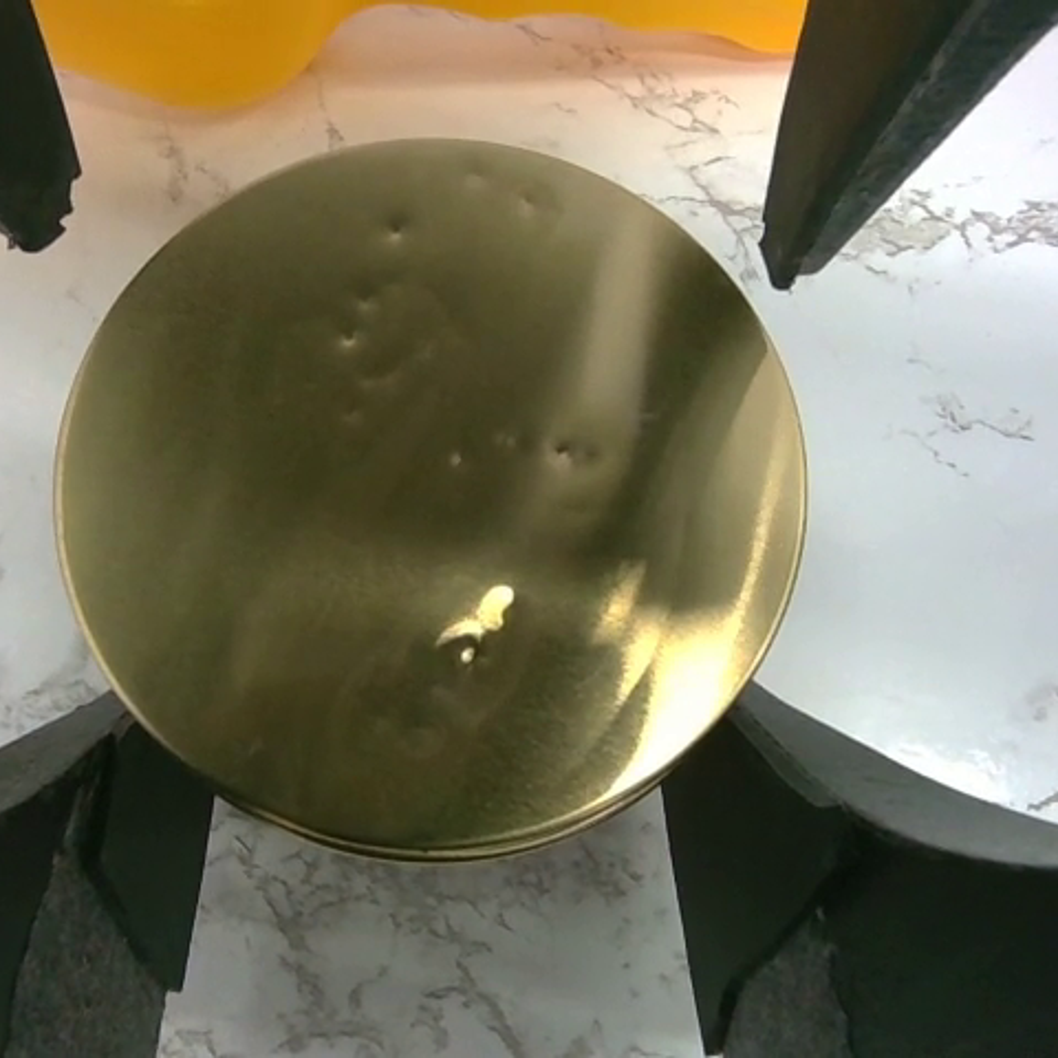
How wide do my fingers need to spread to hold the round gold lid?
Best guess: 7.9 cm.
